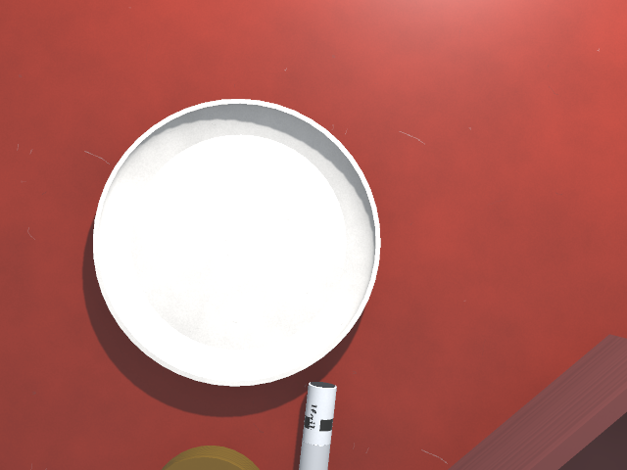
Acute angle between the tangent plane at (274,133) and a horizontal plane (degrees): 19 deg
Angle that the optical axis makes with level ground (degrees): 88 deg
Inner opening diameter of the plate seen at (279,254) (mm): 140 mm
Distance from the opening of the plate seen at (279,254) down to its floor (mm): 8 mm
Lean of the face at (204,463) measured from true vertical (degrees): 90 deg
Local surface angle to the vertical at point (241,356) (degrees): 71 deg
